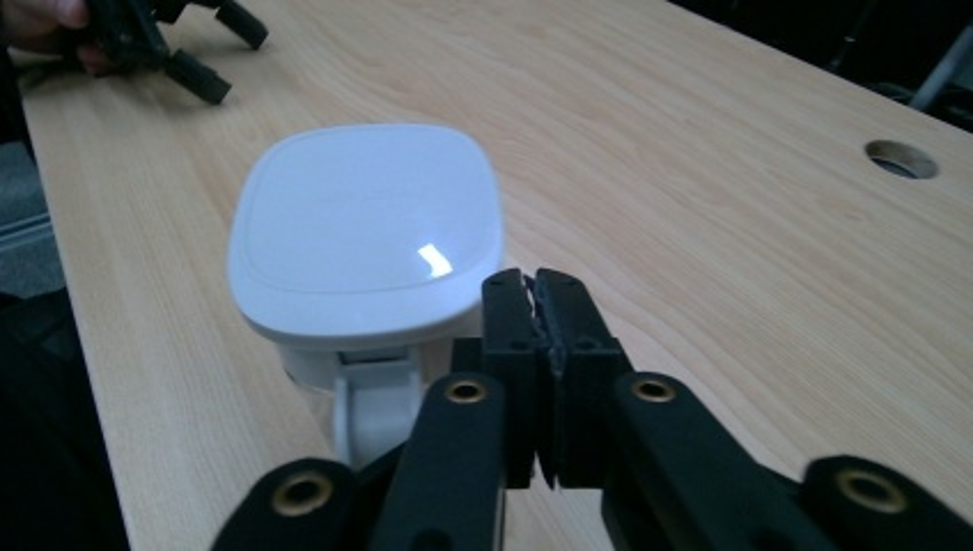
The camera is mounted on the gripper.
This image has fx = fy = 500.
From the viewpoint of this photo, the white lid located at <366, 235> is 14.5 cm away.
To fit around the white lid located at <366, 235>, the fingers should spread 7.8 cm.
